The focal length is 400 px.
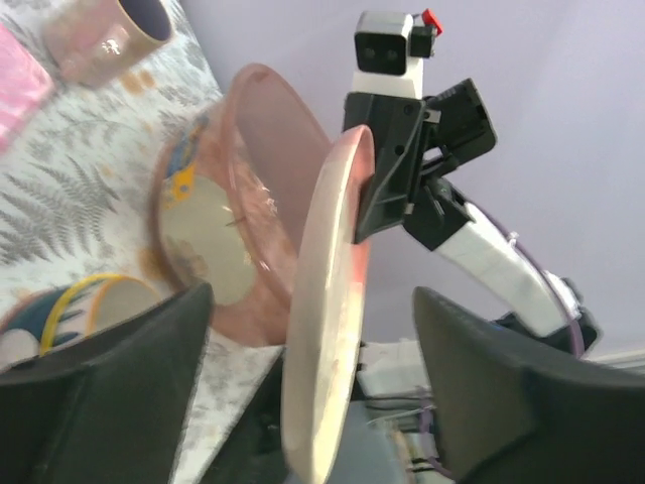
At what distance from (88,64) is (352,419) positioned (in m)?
0.744

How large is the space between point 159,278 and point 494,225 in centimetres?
40.7

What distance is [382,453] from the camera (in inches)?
34.23

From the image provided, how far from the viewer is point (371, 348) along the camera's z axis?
0.592m

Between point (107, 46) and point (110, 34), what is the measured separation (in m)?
0.014

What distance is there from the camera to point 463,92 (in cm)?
35.9

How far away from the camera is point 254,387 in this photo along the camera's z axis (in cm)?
58.2

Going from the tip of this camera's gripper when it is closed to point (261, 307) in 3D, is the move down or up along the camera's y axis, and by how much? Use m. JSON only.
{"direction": "down", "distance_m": 0.066}

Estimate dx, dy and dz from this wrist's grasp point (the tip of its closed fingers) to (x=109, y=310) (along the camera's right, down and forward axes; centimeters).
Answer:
(-14.9, 2.9, 13.9)

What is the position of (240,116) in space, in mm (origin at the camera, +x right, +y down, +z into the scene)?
(-121, -210, 642)

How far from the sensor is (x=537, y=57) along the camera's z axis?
639mm

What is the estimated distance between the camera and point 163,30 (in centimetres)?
45.7

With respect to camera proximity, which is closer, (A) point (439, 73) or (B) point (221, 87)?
(A) point (439, 73)

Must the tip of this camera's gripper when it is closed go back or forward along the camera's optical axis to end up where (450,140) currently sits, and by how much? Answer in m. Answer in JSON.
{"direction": "forward", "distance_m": 0.228}

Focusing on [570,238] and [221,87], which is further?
[221,87]

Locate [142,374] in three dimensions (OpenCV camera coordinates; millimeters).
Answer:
(-39, 30, 90)

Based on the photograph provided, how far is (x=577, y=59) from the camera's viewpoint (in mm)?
625

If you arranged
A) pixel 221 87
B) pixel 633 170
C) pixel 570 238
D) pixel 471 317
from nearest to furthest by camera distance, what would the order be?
pixel 471 317
pixel 633 170
pixel 570 238
pixel 221 87

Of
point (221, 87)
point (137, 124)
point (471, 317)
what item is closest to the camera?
point (471, 317)

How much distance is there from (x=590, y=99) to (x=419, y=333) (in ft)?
2.303

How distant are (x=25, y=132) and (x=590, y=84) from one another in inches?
30.98

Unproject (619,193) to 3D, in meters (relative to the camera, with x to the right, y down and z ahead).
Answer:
(0.526, -0.091, 0.673)

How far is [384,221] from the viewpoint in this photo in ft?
1.051

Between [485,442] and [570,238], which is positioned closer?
[485,442]

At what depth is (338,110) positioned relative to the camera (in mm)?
764

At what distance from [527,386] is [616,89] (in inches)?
30.03

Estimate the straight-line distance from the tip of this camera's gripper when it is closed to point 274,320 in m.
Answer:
0.425
